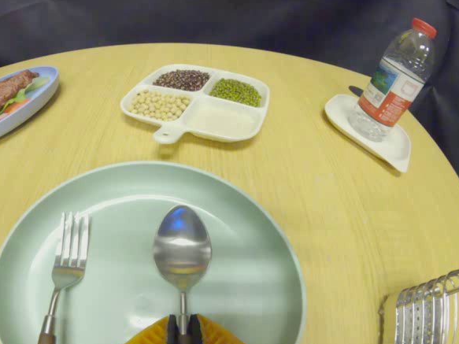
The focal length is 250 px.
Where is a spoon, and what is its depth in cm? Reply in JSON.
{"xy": [181, 249], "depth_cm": 16.1}
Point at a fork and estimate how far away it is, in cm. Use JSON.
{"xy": [72, 245], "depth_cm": 16.3}
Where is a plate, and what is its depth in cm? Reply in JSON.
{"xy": [247, 296], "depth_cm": 15.2}
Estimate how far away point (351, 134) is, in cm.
26.4
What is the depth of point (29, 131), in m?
0.244
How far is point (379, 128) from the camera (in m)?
0.248
